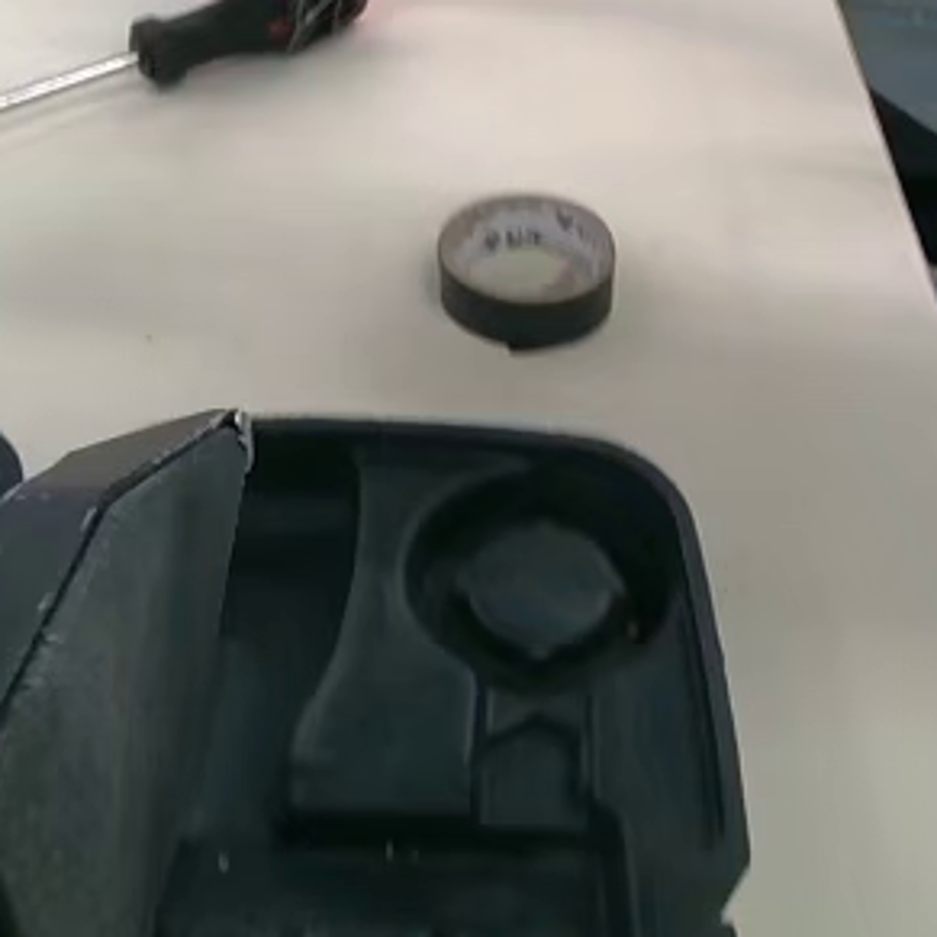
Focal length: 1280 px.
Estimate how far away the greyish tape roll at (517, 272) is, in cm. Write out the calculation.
Physical size: about 4.7 cm
Opposite edges: (442, 272), (613, 272)
Size in the image = 613 - 442 = 171 px
Depth = focal length * physical size / size in the image = 1280 * 4.7 / 171 = 35.2 cm
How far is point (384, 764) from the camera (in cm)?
23.7
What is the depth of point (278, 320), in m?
0.354
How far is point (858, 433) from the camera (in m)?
0.332
